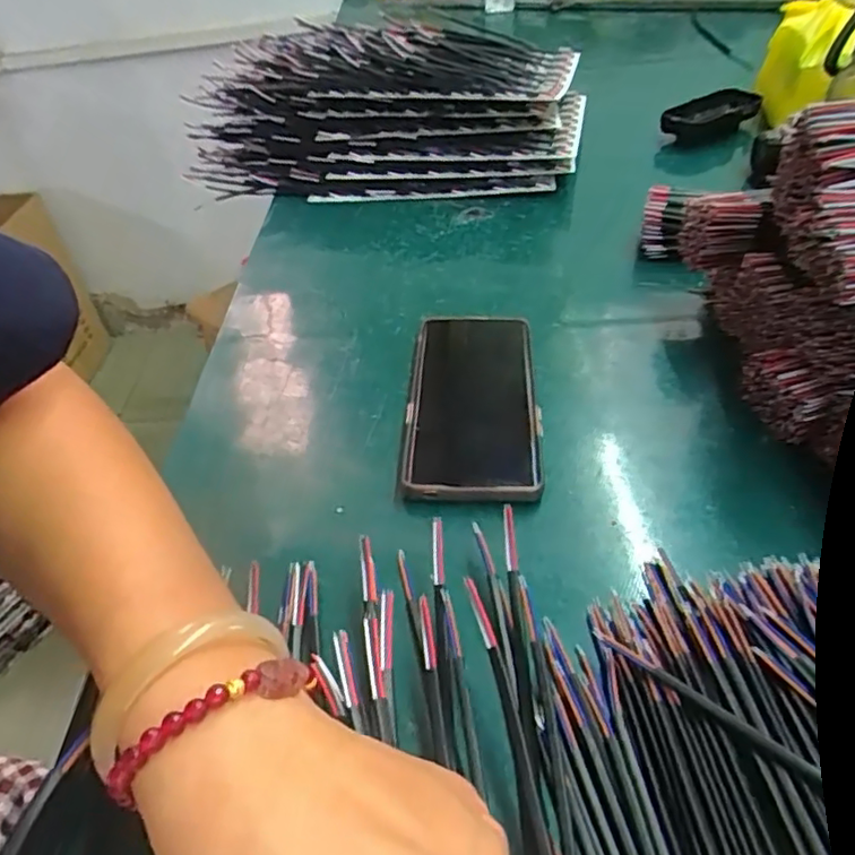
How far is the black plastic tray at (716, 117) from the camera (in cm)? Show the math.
Edges: (661, 132), (761, 98)
Actual size ≈ 10.9 cm
Apparent size = √((761 − 661)² + (132 − 98)²) = 106 px
Focal length ≈ 660 px
Distance = focal length × actual size / apparent size = 660 × 10.9 / 106 = 67.9 cm
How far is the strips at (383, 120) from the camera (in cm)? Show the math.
Edges: (192, 106), (585, 98)
Actual size ≈ 40.5 cm
Apparent size = √((585 − 192)² + (106 − 98)²) = 393 px
Distance = focal length × actual size / apparent size = 660 × 40.5 / 393 = 68.0 cm
